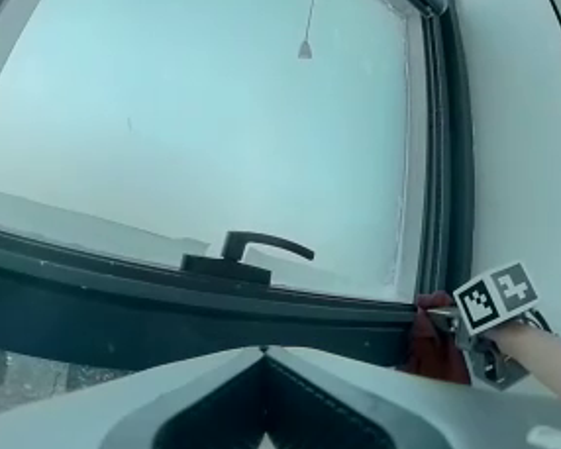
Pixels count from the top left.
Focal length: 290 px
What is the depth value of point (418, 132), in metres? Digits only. 0.615
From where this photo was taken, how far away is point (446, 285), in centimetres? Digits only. 53.5
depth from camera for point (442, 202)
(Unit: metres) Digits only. 0.551
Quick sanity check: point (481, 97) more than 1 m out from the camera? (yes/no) no
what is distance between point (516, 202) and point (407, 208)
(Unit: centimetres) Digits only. 22.4
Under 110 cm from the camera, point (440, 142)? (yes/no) yes
